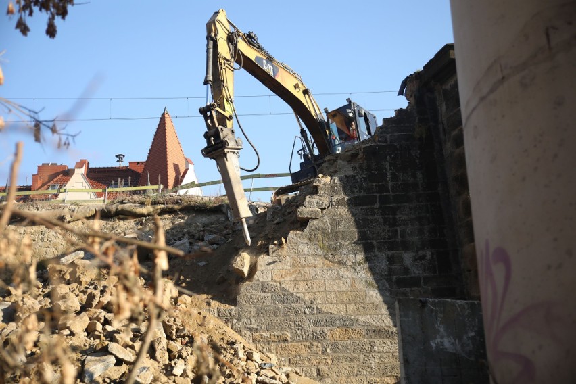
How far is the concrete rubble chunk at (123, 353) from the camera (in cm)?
824.2
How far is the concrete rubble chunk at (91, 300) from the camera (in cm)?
978.1
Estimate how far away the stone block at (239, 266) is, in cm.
1024.2
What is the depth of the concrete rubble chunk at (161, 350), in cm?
857.0
